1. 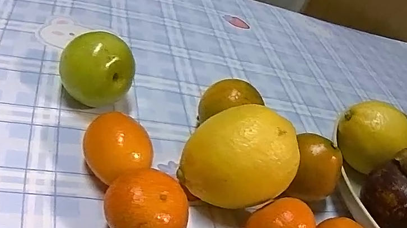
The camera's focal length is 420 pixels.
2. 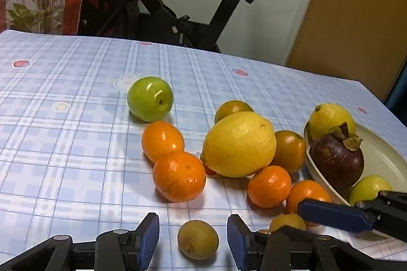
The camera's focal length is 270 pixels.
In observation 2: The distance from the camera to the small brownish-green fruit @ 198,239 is 6.6 inches.
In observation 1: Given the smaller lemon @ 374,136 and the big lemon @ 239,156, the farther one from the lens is the smaller lemon.
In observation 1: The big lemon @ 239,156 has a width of 2.5 inches.
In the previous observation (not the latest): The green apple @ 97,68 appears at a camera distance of 9.0 inches.
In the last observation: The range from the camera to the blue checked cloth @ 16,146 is 8.5 inches.
